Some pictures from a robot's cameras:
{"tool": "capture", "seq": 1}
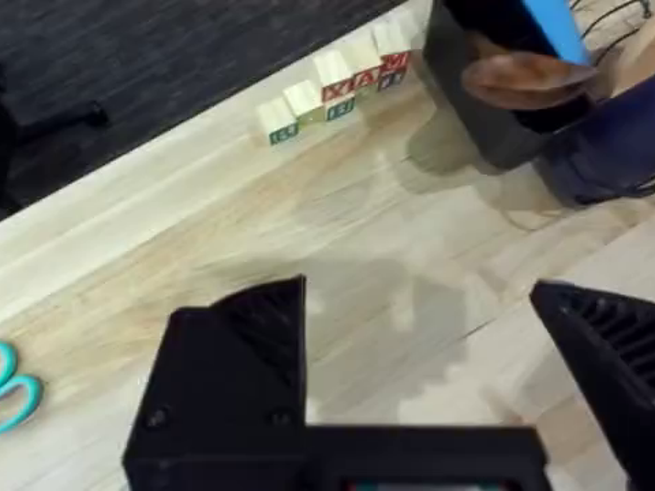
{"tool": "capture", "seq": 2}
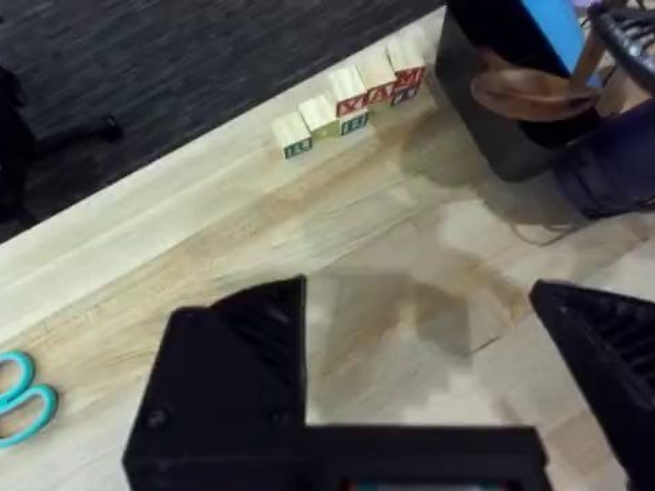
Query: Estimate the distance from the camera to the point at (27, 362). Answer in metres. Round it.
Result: About 0.44 m.
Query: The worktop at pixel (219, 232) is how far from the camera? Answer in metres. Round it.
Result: About 0.48 m.
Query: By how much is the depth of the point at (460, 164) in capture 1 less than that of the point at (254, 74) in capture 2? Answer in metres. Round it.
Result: 0.99 m.
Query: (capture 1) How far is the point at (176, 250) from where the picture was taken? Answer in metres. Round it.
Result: About 0.46 m.
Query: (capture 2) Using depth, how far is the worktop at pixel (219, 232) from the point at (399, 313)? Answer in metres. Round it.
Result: About 0.19 m.
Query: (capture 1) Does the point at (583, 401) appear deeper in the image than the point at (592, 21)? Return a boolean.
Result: False
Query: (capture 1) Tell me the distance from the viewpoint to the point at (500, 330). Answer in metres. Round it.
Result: About 0.46 m.
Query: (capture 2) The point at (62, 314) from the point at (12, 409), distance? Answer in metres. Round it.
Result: About 0.09 m.
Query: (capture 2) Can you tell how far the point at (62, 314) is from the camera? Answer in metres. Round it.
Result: About 0.45 m.
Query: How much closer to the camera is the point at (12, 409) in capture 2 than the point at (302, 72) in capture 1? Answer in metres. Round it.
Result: 0.08 m.
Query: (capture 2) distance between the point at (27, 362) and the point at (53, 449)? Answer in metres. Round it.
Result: About 0.08 m.
